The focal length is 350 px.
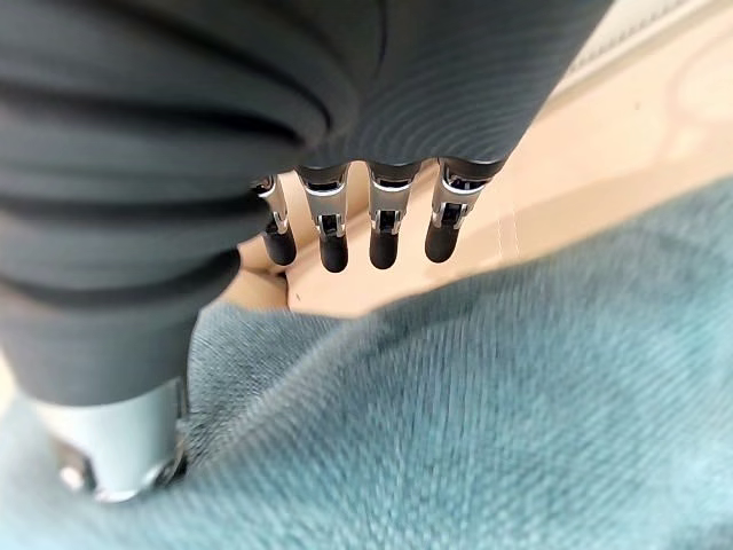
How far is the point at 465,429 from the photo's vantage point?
3.73 inches

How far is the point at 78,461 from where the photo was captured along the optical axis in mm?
76

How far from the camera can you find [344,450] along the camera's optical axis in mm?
89

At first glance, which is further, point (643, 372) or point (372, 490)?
point (643, 372)

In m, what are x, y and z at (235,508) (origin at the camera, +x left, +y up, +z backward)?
(0.029, -0.051, -0.081)

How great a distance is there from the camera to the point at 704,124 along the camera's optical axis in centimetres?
15.2

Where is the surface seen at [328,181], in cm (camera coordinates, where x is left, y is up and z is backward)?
(1.1, 4.0, -12.8)

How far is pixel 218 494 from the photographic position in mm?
81

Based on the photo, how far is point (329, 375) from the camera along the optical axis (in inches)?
4.12

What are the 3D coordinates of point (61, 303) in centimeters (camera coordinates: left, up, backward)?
(4.7, -0.2, -5.4)

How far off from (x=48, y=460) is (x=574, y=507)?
144mm

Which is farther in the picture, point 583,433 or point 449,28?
point 583,433

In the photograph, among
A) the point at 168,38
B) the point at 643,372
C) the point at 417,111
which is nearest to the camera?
the point at 168,38

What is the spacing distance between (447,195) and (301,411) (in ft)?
0.30

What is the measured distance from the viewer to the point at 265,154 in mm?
51

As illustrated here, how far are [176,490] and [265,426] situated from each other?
0.02 meters

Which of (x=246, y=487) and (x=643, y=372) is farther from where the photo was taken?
(x=643, y=372)

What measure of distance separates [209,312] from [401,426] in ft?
0.38

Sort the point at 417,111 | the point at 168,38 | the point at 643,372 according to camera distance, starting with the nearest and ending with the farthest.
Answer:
the point at 168,38 → the point at 417,111 → the point at 643,372

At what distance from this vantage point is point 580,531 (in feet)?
0.28

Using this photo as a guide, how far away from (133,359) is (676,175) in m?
0.22

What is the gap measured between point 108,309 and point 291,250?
0.11 m

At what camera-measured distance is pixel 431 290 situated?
0.14 m
